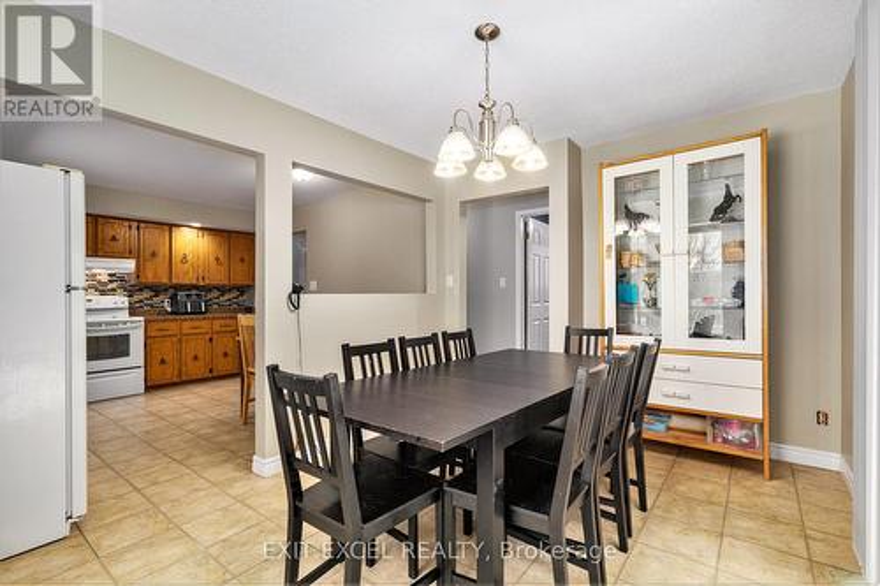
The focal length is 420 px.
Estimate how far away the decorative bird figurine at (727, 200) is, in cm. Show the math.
Edge pixels: (730, 184), (712, 222)
Actual size ≈ 27.9 cm
Size in the image = √((730 − 712)² + (222 − 184)²) = 42 px
Depth = focal length × actual size ÷ size in the image = 420 × 27.9 ÷ 42 = 279.0 cm
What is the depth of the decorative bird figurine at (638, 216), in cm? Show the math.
Edge pixels: (627, 203), (628, 231)
Actual size ≈ 20.5 cm
Size in the image = √((628 − 627)² + (231 − 203)²) = 28 px
Depth = focal length × actual size ÷ size in the image = 420 × 20.5 ÷ 28 = 307.5 cm
